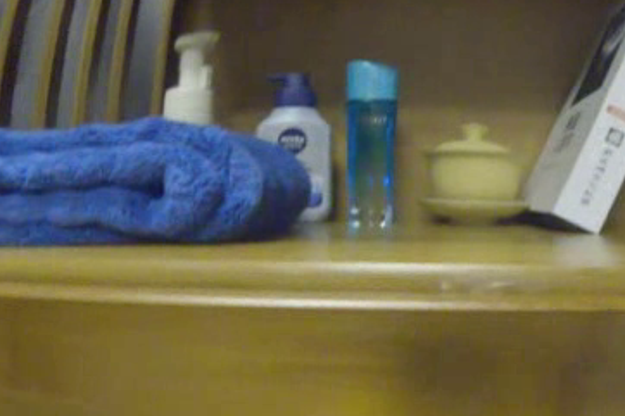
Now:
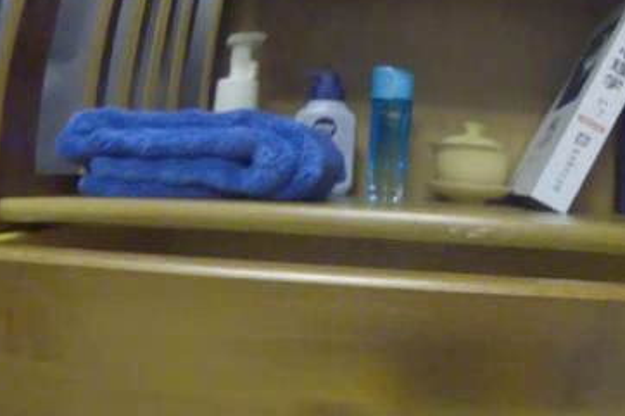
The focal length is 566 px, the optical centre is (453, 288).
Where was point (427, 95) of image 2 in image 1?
[415, 94]
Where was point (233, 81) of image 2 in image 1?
[183, 91]
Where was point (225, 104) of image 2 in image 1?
[174, 119]
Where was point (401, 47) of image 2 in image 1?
[381, 40]
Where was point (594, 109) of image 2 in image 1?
out of view
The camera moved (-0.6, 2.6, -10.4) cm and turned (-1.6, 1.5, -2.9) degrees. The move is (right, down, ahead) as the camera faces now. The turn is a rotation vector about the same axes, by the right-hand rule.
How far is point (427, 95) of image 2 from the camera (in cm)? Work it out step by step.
In image 1: (415, 94)
Lens distortion: too large to triangulate
Depth ≈ 58.9 cm
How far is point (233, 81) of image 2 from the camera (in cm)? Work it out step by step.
In image 1: (183, 91)
Lens distortion: too large to triangulate
Depth ≈ 49.6 cm
